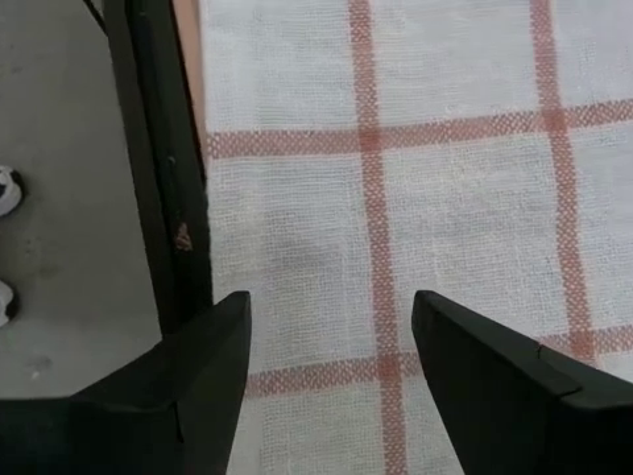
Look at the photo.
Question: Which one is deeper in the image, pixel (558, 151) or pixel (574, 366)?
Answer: pixel (558, 151)

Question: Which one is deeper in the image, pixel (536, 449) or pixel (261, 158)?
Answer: pixel (261, 158)

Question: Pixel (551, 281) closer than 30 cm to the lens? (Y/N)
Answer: Y

